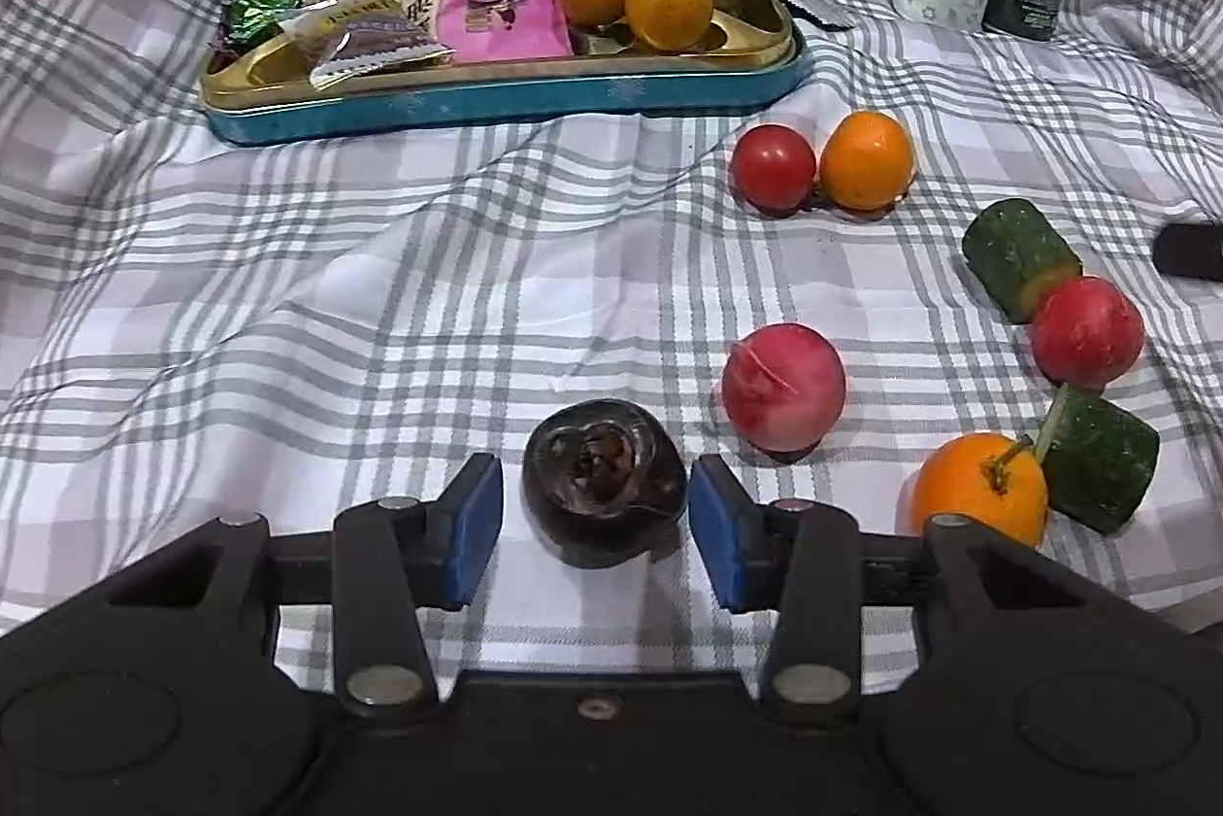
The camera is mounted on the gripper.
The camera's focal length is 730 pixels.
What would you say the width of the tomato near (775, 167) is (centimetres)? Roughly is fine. 3 centimetres
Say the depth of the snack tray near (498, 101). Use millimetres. 316 millimetres
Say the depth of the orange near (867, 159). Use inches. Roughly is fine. 11 inches
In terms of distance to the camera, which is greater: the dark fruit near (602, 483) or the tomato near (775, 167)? the tomato
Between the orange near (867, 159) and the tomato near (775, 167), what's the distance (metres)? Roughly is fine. 0.04 metres
